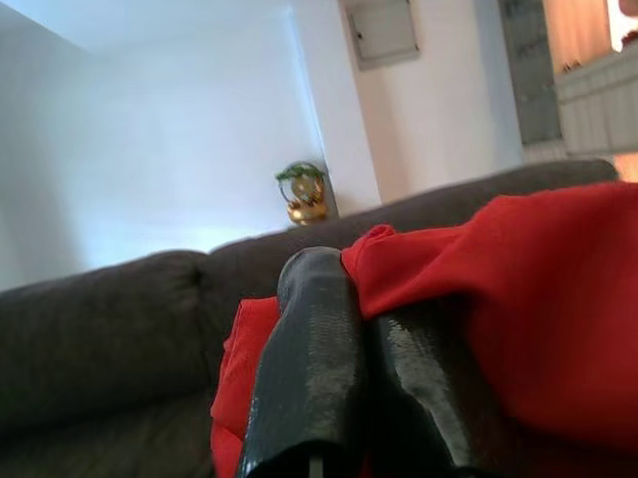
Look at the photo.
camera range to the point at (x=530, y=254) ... 6.2 cm
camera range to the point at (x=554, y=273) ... 6.3 cm
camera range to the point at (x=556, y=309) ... 6.2 cm
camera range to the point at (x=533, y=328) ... 6.2 cm
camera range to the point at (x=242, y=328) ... 10.4 cm
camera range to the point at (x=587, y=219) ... 6.5 cm
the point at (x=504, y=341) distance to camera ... 6.2 cm
